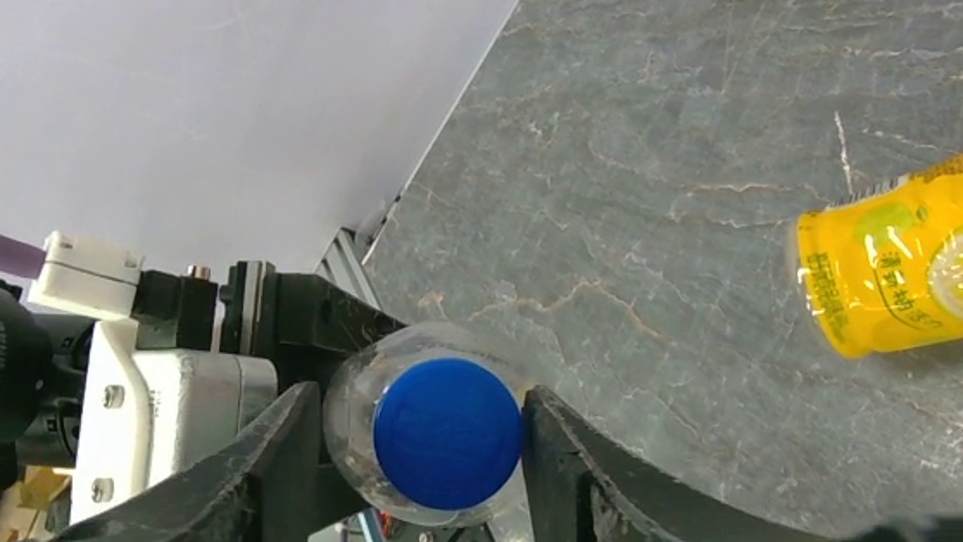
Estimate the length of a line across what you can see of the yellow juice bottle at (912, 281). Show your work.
True span ≈ 6.3 cm
Endpoints: (882, 191), (933, 344)
Span in the image = √((933 - 882)² + (344 - 191)²) = 161 px
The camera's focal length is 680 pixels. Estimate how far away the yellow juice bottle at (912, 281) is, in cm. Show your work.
Distance = focal length · true span / span in the image = 680 · 6.3 / 161 = 26.6 cm
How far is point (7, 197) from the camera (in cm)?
64.8
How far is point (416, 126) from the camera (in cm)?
73.8
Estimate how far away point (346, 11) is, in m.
0.642
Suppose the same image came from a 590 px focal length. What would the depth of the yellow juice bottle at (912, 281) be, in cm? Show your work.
Distance = focal length · true span / span in the image = 590 · 6.3 / 161 = 23.1 cm
